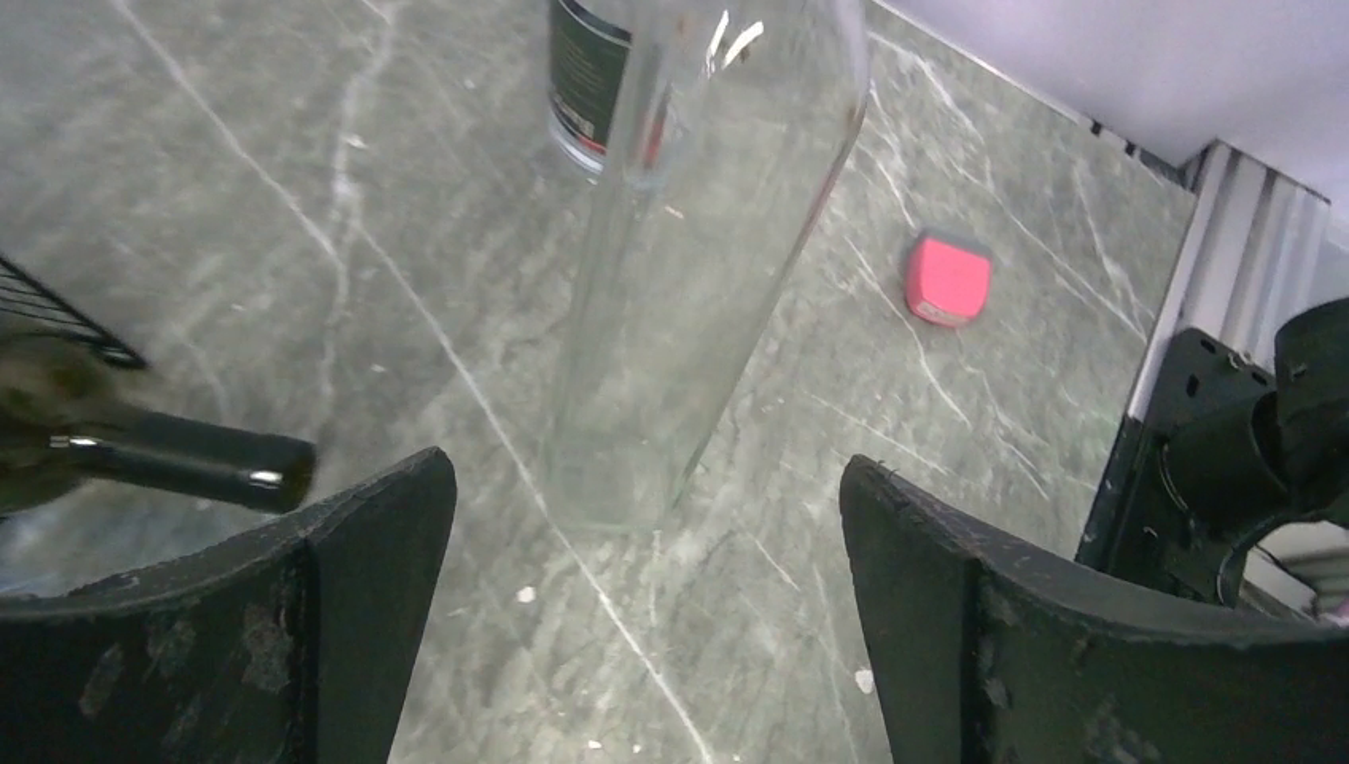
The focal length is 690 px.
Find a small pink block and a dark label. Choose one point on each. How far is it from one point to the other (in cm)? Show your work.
Small pink block: pixel (948, 266), depth ≈ 39.5 cm
Dark label: pixel (587, 43), depth ≈ 31.0 cm
Gap across the image ≈ 21.6 cm
Depth gap = 39.5 − 31.0 = 8.5 cm
Distance = √(gap across the image² + depth gap²) = √(21.6² + 8.5²) = 23.2 cm
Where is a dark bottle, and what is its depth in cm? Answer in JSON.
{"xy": [77, 436], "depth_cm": 24.3}
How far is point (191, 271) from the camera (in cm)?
33.7
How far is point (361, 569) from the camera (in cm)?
10.3
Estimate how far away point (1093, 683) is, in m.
0.062
